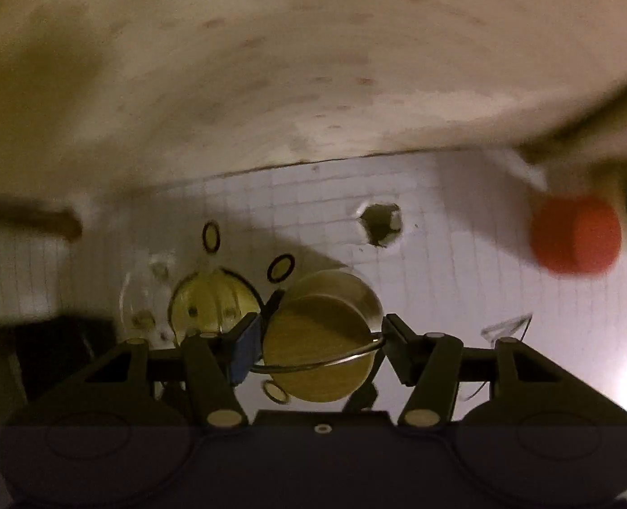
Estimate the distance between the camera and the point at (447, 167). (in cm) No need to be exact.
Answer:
27 centimeters
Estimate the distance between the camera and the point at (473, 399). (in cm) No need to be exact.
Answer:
26 centimeters
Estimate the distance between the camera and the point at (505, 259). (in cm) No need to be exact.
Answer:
25 centimeters
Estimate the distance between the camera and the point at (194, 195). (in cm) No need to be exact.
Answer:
32 centimeters
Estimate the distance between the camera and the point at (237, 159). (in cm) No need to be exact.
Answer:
25 centimeters
